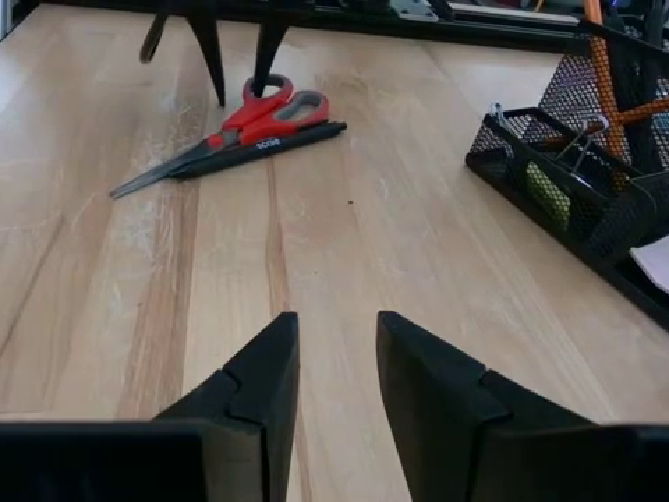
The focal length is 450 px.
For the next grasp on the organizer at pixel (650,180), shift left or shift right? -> right
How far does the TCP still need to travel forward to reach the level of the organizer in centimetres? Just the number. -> 14.5
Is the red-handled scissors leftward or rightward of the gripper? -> left
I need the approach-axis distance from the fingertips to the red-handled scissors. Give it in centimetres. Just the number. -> 23.4
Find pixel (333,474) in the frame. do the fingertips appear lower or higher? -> higher
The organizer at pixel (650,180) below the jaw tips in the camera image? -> no
